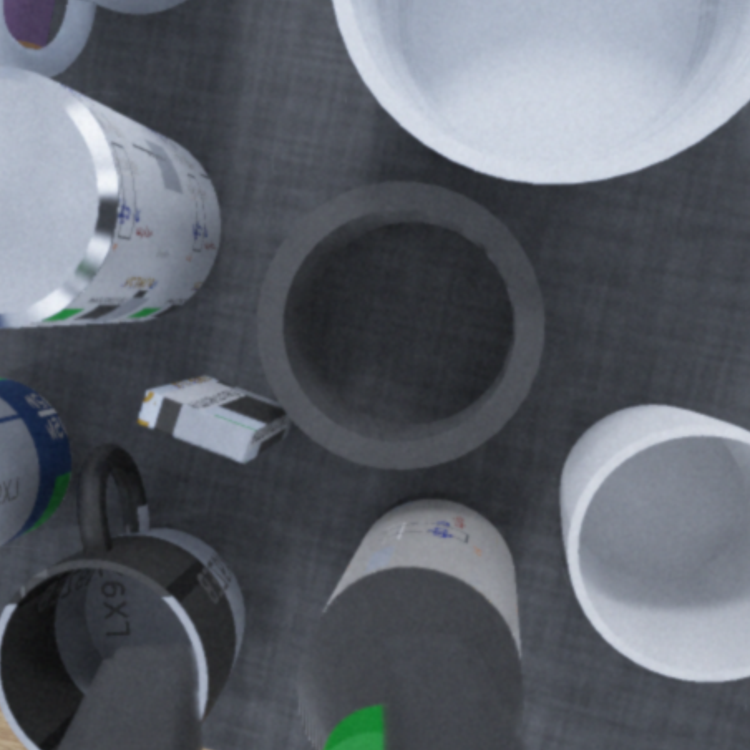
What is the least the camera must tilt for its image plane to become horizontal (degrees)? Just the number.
8
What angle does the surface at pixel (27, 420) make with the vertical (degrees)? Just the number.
0
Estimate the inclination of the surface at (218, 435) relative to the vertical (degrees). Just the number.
90
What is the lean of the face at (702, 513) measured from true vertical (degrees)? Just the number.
90
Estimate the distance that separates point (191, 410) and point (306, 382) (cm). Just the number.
4.4
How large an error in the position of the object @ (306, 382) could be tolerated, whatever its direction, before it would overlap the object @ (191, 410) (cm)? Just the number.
0.8
